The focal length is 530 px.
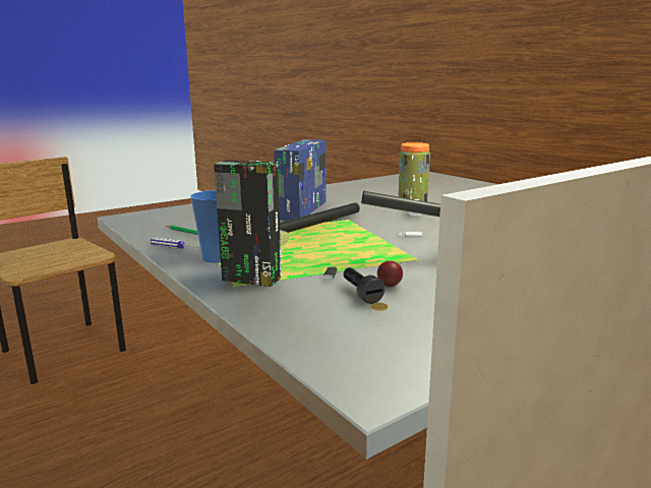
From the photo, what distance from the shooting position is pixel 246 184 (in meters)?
0.774

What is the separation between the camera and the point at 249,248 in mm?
803

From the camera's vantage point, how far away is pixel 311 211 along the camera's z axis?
1256 mm

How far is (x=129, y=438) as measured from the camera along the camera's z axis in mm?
1847

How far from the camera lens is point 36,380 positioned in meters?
2.182

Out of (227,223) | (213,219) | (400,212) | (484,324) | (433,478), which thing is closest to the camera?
(484,324)

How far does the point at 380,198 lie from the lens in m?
0.876

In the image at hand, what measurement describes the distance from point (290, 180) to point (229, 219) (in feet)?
1.243

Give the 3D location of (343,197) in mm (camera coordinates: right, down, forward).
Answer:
(47, -123, 1413)

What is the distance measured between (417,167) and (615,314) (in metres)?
0.789

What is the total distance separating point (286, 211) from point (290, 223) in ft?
0.347

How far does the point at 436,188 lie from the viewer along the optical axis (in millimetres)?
1522

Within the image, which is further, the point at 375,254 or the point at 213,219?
the point at 375,254

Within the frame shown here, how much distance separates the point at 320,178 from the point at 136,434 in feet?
3.928

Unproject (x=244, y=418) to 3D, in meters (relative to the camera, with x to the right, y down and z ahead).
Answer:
(-0.297, 0.641, 1.953)

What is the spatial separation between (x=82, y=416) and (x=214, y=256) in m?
1.414

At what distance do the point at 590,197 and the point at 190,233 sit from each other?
0.833m

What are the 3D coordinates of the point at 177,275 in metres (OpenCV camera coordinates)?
(-0.241, 0.050, 0.865)

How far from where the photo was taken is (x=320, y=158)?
1.291 metres

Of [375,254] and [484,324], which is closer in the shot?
[484,324]

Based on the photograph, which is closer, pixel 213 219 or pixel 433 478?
pixel 433 478

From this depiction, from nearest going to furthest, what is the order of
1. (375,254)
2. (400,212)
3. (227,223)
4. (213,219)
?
(227,223) → (213,219) → (375,254) → (400,212)

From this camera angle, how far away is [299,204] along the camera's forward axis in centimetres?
116.9
